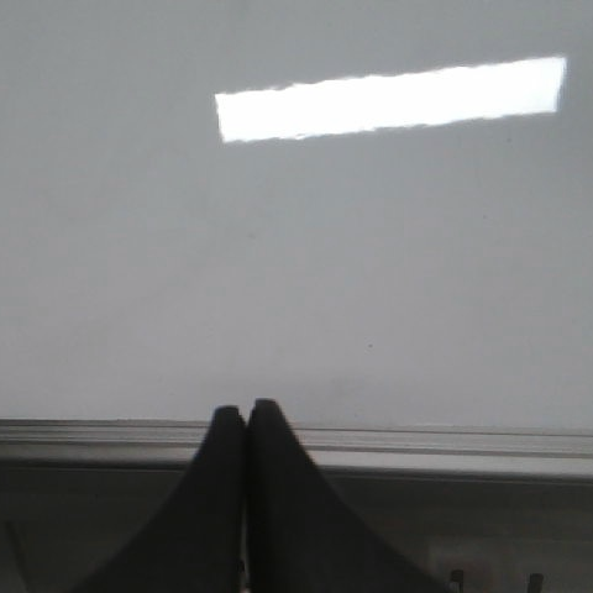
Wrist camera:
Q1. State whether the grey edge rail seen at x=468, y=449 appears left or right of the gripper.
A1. right

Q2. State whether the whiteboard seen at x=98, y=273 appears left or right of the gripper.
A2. left

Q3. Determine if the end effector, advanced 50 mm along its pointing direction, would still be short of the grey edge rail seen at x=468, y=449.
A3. Yes.

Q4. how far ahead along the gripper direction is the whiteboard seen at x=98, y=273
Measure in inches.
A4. 7.0

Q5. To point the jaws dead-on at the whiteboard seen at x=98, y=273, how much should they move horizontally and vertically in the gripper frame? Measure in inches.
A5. left: 2.8, down: 1.1

